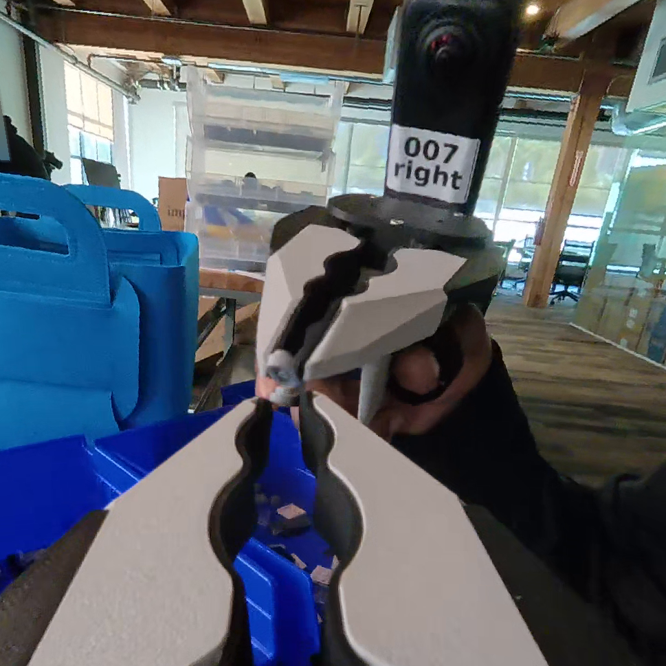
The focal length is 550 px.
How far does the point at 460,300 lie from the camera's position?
20.4 cm

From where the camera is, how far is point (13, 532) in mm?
456

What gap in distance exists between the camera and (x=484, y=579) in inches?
3.04

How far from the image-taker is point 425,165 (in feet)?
0.922

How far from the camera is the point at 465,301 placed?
20.7 cm

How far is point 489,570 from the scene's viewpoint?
0.258 feet

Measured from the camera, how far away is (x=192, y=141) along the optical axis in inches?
66.84

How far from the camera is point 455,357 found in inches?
9.14

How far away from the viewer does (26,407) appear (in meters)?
0.535
